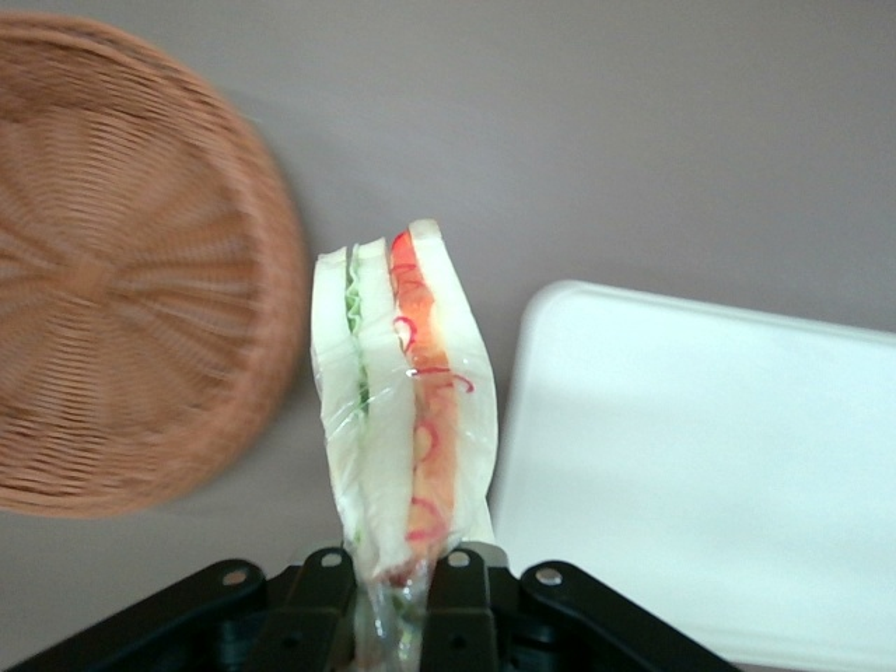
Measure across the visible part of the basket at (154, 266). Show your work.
True size ≈ 26.6 cm
Edges: (154, 48), (154, 503)
Size in pixels = 503 - 48 = 455 px
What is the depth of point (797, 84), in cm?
37.5
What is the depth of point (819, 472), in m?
0.407
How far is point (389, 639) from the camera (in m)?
0.110
